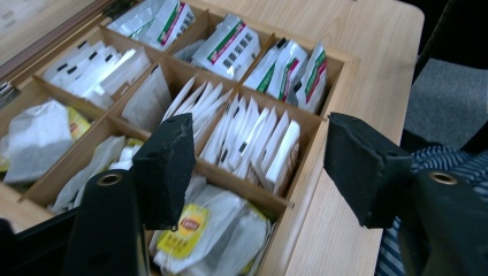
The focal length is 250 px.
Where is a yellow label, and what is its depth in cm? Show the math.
Pixel: (176, 243)
Opposite edges: (170, 255), (197, 206)
Span in the image = sqrt((197 - 170)^2 + (255 - 206)^2) = 56 px
Real span: about 3.2 cm
Distance from the camera = focal length * real span / span in the image = 250 * 3.2 / 56 = 14.3 cm
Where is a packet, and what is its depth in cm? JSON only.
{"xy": [226, 54], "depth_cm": 21.2}
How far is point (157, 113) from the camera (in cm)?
21.3
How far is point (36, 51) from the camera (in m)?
0.193
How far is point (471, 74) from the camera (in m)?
1.344
